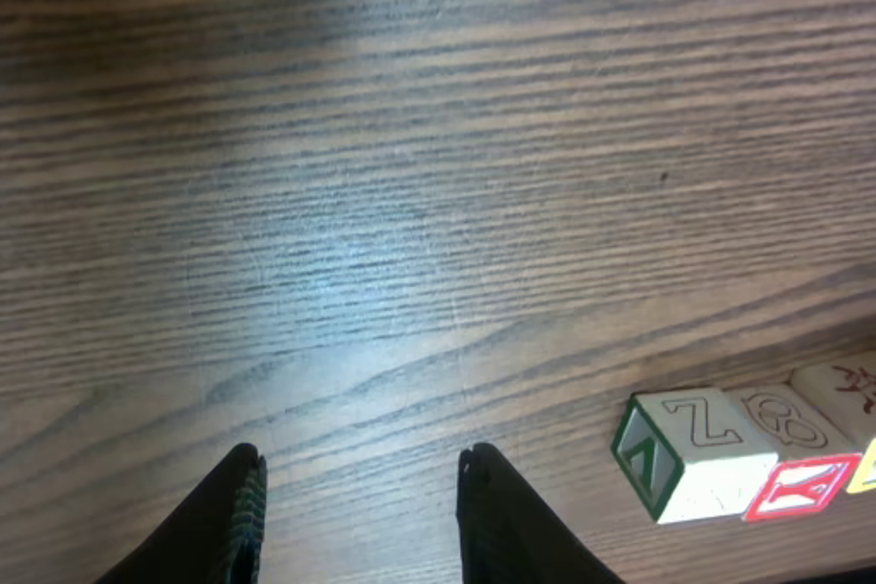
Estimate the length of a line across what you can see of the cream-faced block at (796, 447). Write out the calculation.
Physical size ≈ 4.0 cm
Edges: (788, 387), (805, 512)
Apparent size = √((805 − 788)² + (512 − 387)²) = 126 px
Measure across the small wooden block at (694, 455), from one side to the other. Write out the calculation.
Physical size ≈ 3.9 cm
Edges: (686, 391), (703, 517)
Apparent size = √((703 − 686)² + (517 − 391)²) = 127 px
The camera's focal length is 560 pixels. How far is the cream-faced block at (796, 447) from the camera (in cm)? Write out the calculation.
Depth = focal length × physical size ÷ apparent size = 560 × 4.0 ÷ 126 = 17.8 cm
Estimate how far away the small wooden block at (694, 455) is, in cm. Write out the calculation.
Depth = focal length × physical size ÷ apparent size = 560 × 3.9 ÷ 127 = 17.2 cm
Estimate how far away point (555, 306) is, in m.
0.16
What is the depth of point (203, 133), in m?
0.12
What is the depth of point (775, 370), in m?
0.19
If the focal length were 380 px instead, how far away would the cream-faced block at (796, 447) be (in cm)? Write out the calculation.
Depth = focal length × physical size ÷ apparent size = 380 × 4.0 ÷ 126 = 12.1 cm
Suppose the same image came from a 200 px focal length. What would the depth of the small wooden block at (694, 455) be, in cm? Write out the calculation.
Depth = focal length × physical size ÷ apparent size = 200 × 3.9 ÷ 127 = 6.1 cm
